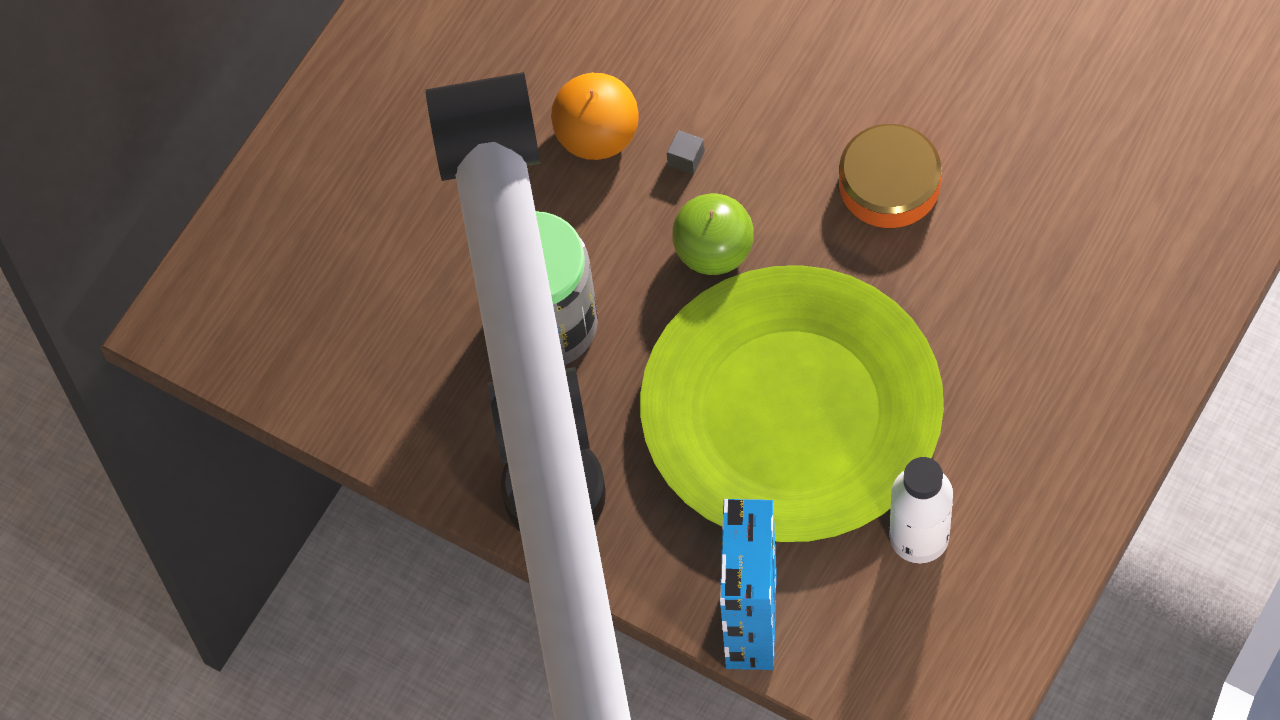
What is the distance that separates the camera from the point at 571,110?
273.8 centimetres

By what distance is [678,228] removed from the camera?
2.70m

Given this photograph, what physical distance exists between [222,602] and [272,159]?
0.76m

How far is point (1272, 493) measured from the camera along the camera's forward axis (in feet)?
11.61

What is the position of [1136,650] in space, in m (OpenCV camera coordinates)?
(0.525, 0.307, 3.473)

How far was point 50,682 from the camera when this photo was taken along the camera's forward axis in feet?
11.56

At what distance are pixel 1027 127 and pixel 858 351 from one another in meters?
0.26

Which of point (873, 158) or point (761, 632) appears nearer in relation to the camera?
point (761, 632)

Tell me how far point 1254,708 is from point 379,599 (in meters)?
1.61

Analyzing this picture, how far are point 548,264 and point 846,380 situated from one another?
27.0cm

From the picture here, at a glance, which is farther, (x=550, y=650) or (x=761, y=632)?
(x=761, y=632)

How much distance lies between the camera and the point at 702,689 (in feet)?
11.42

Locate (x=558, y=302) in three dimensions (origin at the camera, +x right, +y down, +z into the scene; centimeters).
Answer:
(-6.5, -4.6, 261.0)

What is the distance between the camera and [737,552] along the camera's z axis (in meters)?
2.46

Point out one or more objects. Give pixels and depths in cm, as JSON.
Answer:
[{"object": "plate", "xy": [791, 399], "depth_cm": 268.1}, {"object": "cube", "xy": [685, 152], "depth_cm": 276.0}]

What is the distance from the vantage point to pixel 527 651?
11.514 ft

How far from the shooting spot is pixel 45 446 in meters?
3.64

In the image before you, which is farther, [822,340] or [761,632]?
[822,340]
